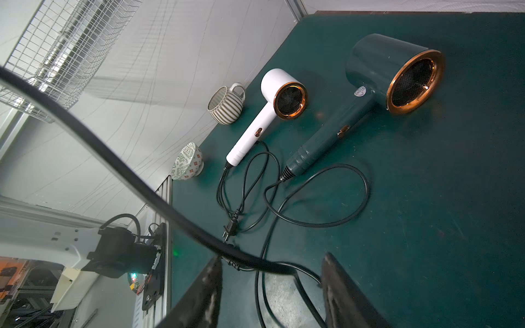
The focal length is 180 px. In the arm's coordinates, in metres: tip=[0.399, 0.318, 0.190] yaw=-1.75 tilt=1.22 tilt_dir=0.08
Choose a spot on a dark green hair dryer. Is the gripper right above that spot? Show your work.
Dark green hair dryer: pixel (394, 70)
Where the gripper would land: (360, 294)
Gap right in the picture ≈ 0.122 m
Gap up in the picture ≈ 0.206 m
Picture right, in the arm's axes = (cos(yaw), sin(yaw)) = (cos(-1.75), sin(-1.75)) = (-0.178, -0.984)
Picture up, in the arm's axes = (-sin(yaw), cos(yaw)) = (0.984, -0.178)
Move = gap right × picture right + gap up × picture up = 0.122 × (-0.178, -0.984) + 0.206 × (0.984, -0.178) = (0.181, -0.157) m
Goal = tip + move = (0.399, 0.318) + (0.181, -0.157) = (0.580, 0.161) m
Length of the move = √(0.181² + (-0.157)²) = 0.240 m
Lined up (within 0.02 m)? 0.240 ≥ 0.02, so no
